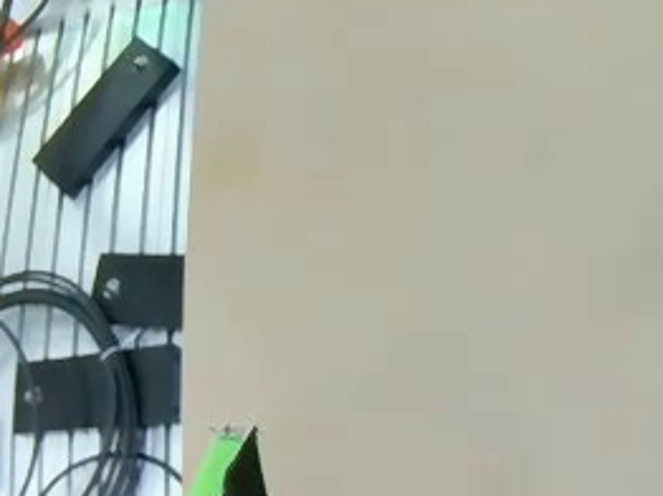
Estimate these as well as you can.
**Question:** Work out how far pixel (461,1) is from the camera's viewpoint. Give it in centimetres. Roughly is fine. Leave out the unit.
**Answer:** 55

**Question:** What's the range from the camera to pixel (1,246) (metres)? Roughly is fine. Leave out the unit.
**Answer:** 0.81

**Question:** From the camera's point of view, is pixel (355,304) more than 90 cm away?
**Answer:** no

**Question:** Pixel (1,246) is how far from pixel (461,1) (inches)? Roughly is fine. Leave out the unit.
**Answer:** 19

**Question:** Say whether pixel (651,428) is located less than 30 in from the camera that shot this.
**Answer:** yes

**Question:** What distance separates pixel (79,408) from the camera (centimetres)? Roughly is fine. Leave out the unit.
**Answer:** 70

